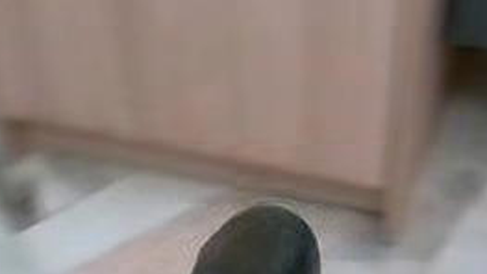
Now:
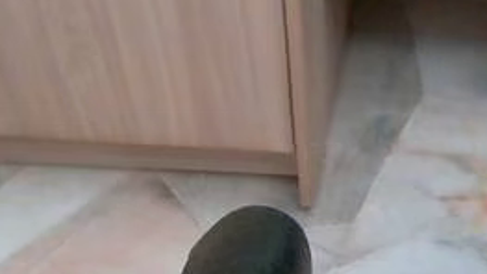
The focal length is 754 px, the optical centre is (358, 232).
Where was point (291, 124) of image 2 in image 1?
[386, 162]
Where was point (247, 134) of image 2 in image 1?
[345, 166]
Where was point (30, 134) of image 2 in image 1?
[148, 140]
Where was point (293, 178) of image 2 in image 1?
[378, 214]
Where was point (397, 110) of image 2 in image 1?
[484, 165]
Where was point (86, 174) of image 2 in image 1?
[189, 185]
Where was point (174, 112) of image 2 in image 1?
[282, 137]
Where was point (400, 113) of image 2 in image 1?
out of view
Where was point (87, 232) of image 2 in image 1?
[184, 237]
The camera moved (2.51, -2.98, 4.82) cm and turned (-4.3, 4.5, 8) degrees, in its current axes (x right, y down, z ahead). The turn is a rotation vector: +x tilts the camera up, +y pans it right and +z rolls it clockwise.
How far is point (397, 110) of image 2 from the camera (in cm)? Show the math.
Same point in image 1: (484, 165)
Lens distortion: small
Without the rotation = (484, 165) rotated by (4.3, -4.5, -8) degrees = (410, 96)
Shift in y = 96 − 110 = -14 px
Pixels from centre = 96 − 232 = -136 px
Depth = (focal length × move down − pixels from centre × move ahead) ÷ shift = (754 × (-2.98) − (-136) × 4.82) ÷ (-14) = (-2246.92 − (-655.52)) ÷ (-14) = -1591.4 ÷ (-14) = 113.7 cm
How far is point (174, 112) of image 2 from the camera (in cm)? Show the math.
Same point in image 1: (282, 137)
Lens distortion: small
Without the rotation = (282, 137) rotated by (4.3, -4.5, -8) degrees = (204, 94)
Shift in x = 204 − 174 = 30 px
Pixels from centre = 204 − 358 = -154 px
Depth = (focal length × move right − pixels from centre × move ahead) ÷ shift = (754 × 2.51 − (-154) × 4.82) ÷ 30 = (1892.54 − (-742.28)) ÷ 30 = 2634.82 ÷ 30 = 87.8 cm
